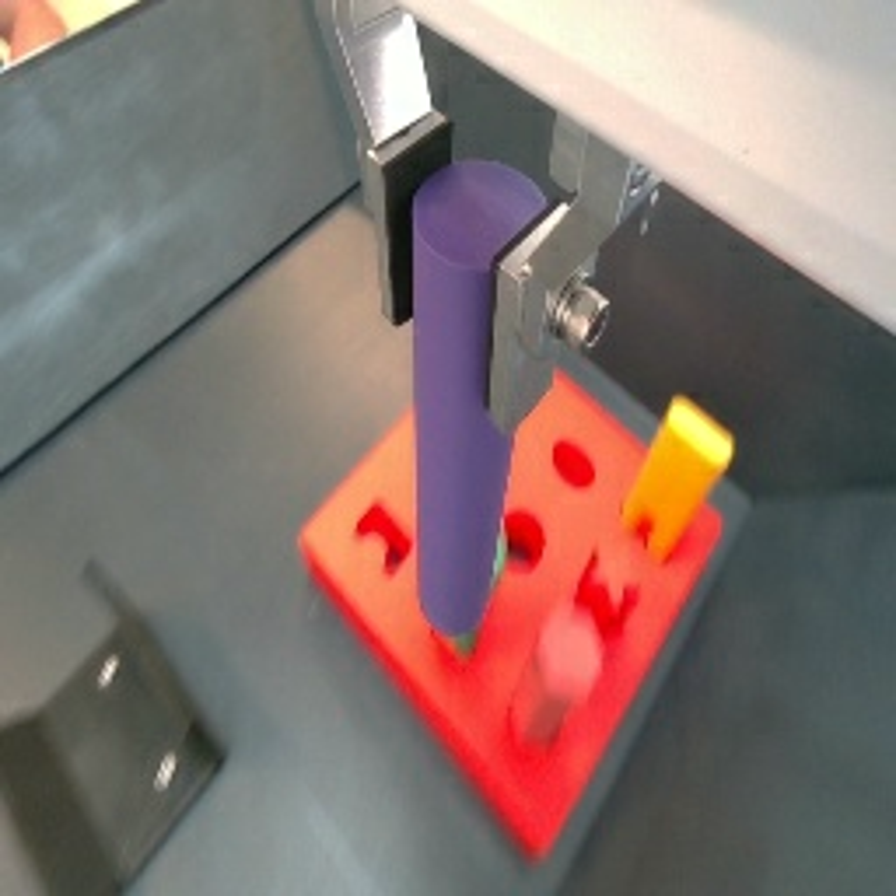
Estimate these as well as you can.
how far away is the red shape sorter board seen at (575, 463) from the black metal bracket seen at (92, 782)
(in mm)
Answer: 398mm.
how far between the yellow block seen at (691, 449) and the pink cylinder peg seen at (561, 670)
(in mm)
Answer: 141mm.
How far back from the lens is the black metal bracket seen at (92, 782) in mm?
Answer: 372mm.
